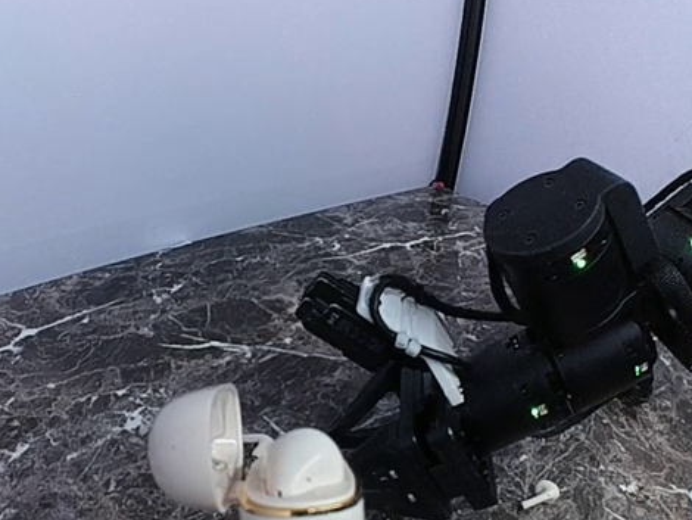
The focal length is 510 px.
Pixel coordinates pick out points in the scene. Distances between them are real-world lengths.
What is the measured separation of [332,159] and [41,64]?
451 mm

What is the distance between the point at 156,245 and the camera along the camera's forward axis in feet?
1.98

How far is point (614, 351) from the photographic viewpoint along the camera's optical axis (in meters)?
0.22

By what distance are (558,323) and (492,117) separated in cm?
78.7

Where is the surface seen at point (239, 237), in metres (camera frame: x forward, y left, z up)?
(0.630, 0.135, 0.028)

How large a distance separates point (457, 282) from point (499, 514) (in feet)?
1.08

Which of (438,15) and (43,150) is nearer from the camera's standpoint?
(43,150)

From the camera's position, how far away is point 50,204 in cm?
48.2

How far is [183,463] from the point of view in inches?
2.93

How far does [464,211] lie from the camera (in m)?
0.83

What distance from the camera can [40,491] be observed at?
10.15 inches

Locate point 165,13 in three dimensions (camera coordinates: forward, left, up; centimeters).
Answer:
(49.3, 19.4, 27.7)

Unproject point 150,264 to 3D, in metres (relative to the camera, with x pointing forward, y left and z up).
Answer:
(0.542, 0.220, -0.004)

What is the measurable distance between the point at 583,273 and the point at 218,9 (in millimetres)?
517

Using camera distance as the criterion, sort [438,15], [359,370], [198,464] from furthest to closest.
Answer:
[438,15] → [359,370] → [198,464]

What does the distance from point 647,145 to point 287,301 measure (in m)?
0.63

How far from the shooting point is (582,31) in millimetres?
741

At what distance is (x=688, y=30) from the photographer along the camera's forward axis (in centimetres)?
60.8

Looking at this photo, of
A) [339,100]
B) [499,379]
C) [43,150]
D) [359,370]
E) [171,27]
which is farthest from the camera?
[339,100]

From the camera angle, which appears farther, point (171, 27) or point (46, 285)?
point (171, 27)

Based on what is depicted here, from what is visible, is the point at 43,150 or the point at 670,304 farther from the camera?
the point at 43,150

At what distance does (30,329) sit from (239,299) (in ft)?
0.69

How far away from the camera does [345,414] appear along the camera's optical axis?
31.4 cm
